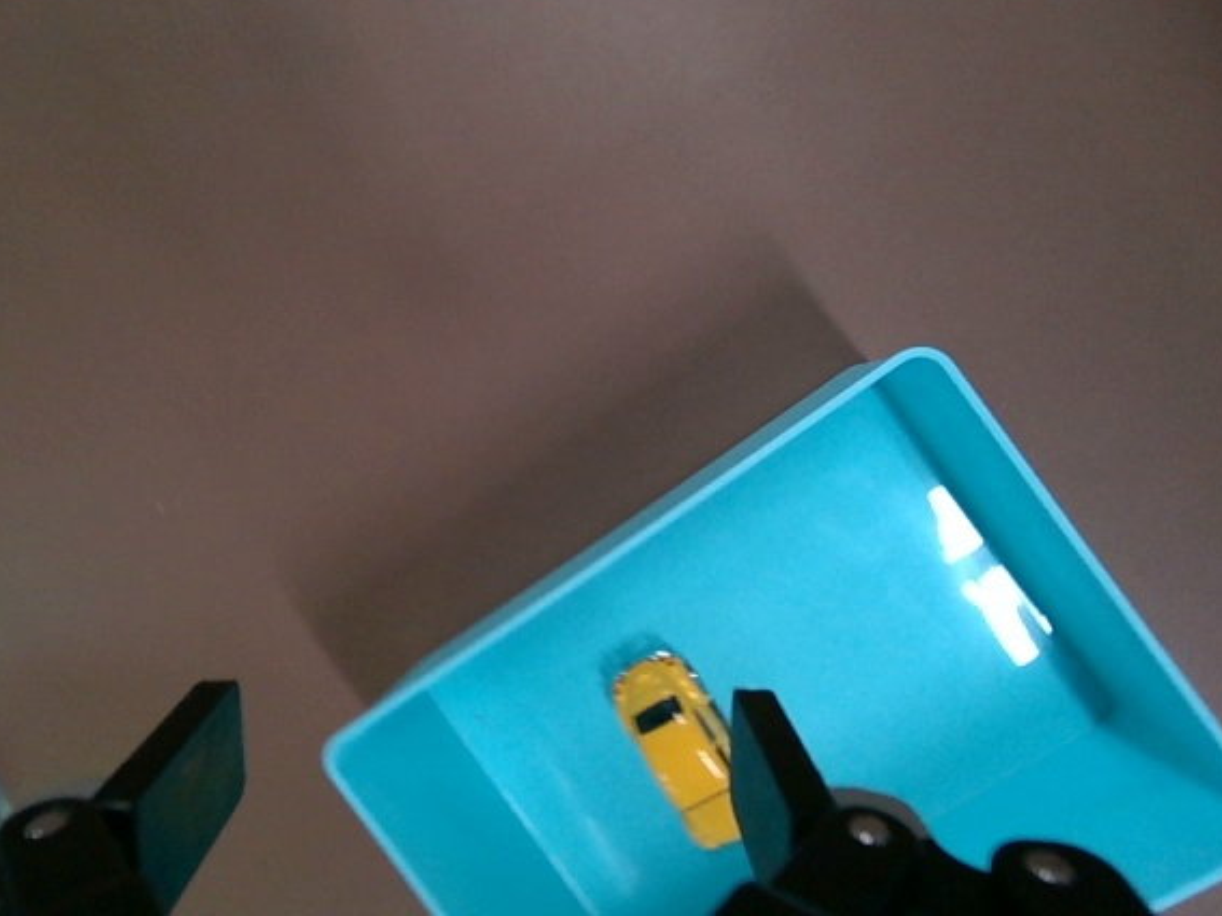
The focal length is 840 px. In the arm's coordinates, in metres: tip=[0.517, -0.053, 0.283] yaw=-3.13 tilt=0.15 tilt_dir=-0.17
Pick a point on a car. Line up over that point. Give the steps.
Car: at (664, 705)
Spot straight below the gripper: (603, 466)
Error right in the image ≈ 0.033 m
Error up in the image ≈ -0.115 m
Image right, in the arm's axes = (cos(yaw), sin(yaw)) = (cos(-3.13), sin(-3.13)) = (-1.000, -0.012)
Image up, in the arm's axes = (-sin(yaw), cos(yaw)) = (0.012, -1.000)
Move = error right · image right + error up · image up = 0.033 · (-1.000, -0.012) + (-0.115) · (0.012, -1.000) = (-0.034, 0.115) m
Goal = tip + move = (0.517, -0.053) + (-0.034, 0.115) = (0.483, 0.062) m
Distance to move = √((-0.034)² + 0.115²) = 0.120 m
Lined up already (within 0.02 m)? 0.120 ≥ 0.02, so no
